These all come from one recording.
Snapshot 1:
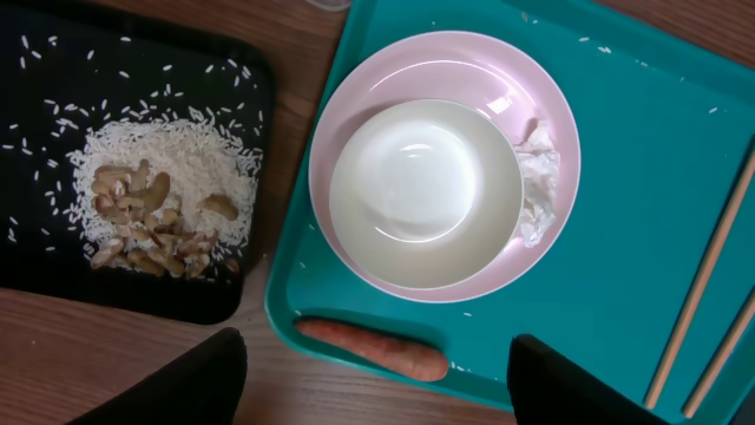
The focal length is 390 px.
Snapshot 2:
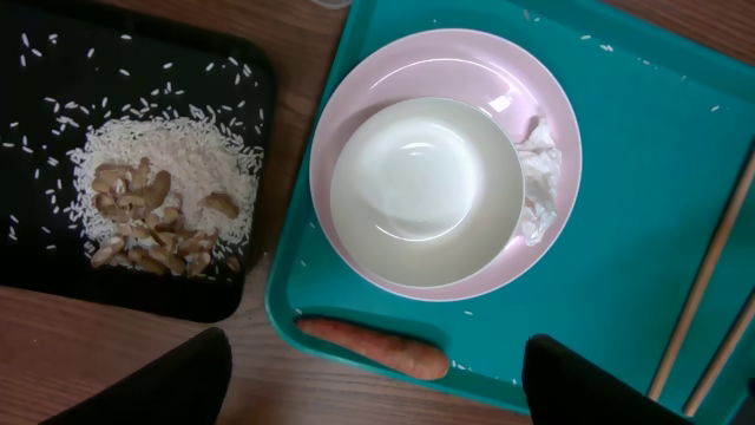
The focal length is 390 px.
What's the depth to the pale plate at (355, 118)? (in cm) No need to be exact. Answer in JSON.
{"estimate_cm": 26}
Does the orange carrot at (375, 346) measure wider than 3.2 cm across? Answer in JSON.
{"estimate": false}
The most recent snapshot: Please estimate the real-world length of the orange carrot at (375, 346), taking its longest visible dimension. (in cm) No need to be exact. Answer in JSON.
{"estimate_cm": 12}
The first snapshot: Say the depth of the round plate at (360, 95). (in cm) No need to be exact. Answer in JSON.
{"estimate_cm": 25}
